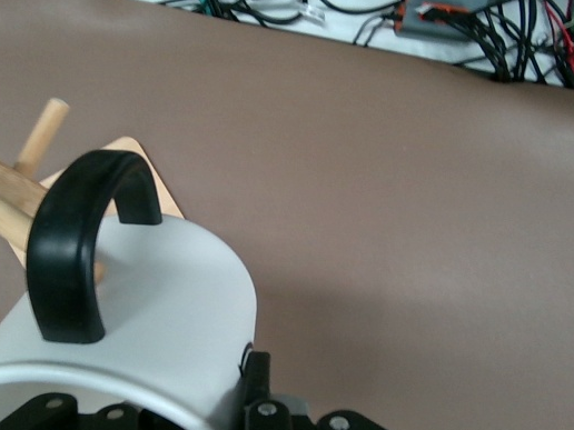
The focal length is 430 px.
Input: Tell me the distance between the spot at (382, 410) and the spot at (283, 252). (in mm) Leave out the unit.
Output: 203
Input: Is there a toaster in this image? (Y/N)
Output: N
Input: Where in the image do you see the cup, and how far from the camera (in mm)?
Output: (169, 303), 130mm
